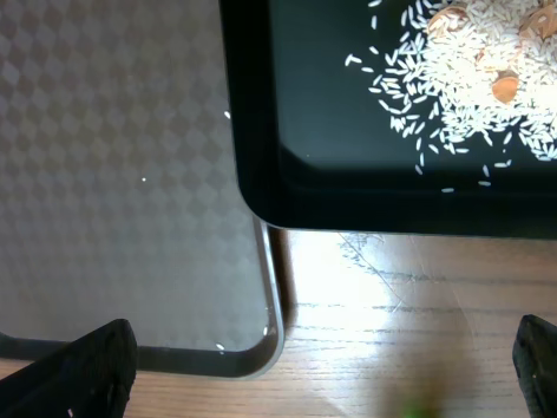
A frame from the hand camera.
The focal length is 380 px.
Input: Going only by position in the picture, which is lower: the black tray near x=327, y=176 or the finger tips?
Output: the finger tips
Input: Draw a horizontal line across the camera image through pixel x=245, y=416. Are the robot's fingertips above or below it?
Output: above
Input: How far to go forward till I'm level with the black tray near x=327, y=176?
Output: 5.6 in
